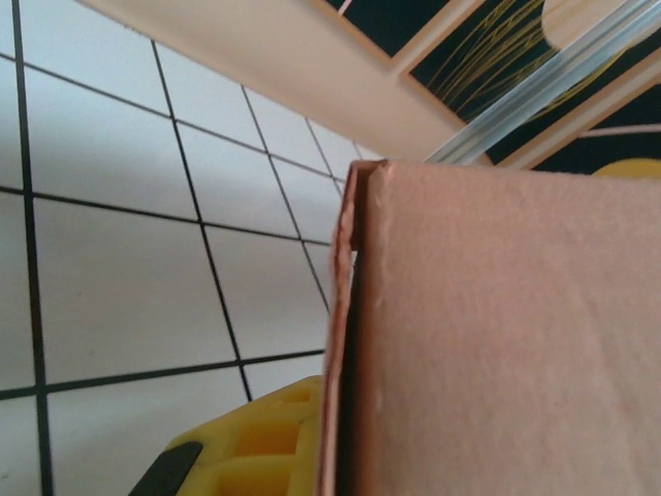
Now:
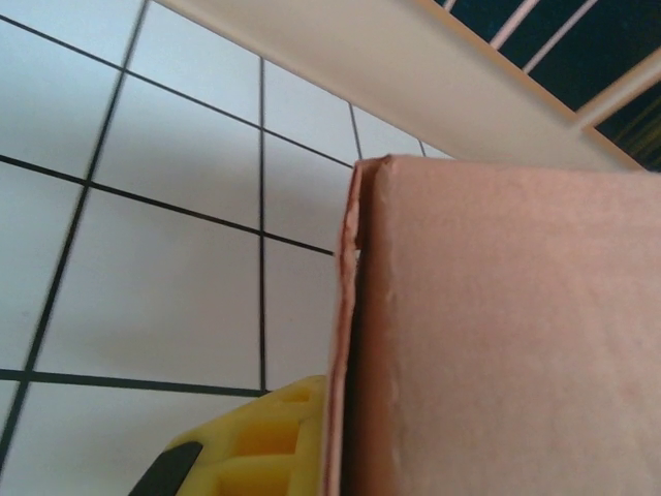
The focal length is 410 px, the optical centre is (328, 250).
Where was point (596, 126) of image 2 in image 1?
[410, 72]
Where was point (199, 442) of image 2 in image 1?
on the gripper
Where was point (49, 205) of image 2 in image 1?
out of view
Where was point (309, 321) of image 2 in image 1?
[106, 292]
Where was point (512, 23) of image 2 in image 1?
out of view
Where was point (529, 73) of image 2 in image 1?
[344, 15]
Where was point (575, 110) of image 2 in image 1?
[391, 55]
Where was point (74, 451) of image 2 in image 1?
out of view
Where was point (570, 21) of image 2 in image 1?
out of view
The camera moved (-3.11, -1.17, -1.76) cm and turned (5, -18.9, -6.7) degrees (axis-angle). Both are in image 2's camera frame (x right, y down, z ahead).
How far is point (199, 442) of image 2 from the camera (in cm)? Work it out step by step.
In image 1: it moves with the camera, so can't triangulate
Depth by eye: about 6.5 cm
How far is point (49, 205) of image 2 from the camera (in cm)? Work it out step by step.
In image 1: out of view, so can't triangulate
Depth by eye: about 19.4 cm
